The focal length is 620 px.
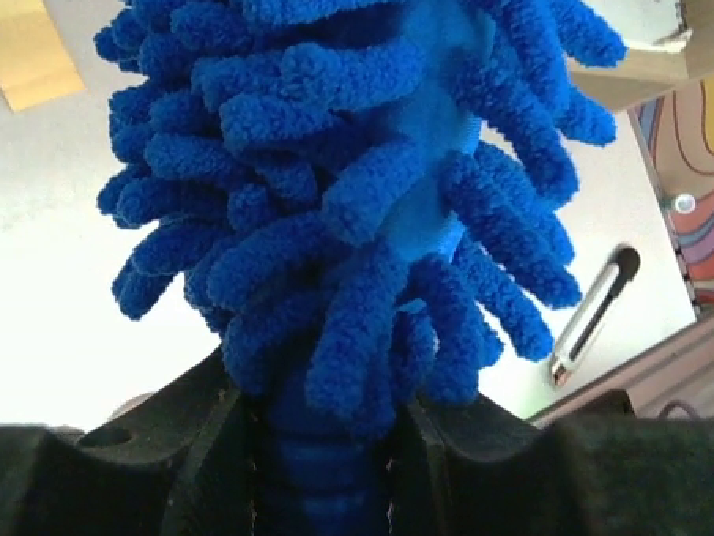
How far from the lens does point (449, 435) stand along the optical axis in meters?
0.078

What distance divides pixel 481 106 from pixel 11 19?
1.364 ft

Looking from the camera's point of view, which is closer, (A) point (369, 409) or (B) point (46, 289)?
(A) point (369, 409)

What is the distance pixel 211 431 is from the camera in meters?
0.078

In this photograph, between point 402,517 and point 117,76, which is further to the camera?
point 117,76

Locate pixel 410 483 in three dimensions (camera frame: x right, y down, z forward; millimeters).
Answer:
(7, 28, 83)

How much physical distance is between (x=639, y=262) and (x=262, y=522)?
24.06 inches

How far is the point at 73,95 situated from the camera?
414mm

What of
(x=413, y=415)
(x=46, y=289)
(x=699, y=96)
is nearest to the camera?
(x=413, y=415)

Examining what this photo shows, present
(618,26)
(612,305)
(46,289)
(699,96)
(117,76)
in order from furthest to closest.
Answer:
(699,96)
(612,305)
(618,26)
(117,76)
(46,289)

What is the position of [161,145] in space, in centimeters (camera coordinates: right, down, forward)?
(-3.0, -1.9, 9.3)

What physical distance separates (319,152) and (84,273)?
0.365 metres

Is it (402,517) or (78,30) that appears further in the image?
(78,30)

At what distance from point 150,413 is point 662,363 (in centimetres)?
66.2

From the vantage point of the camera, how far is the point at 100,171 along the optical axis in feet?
1.371

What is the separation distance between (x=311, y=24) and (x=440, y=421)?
58 millimetres

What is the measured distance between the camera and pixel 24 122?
1.308 feet

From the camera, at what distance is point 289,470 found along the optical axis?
96 mm

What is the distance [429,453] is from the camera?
6.9 centimetres

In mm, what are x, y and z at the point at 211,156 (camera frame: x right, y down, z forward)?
(-22, -17, 93)

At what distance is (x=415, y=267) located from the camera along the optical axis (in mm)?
93

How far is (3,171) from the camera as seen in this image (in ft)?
1.281
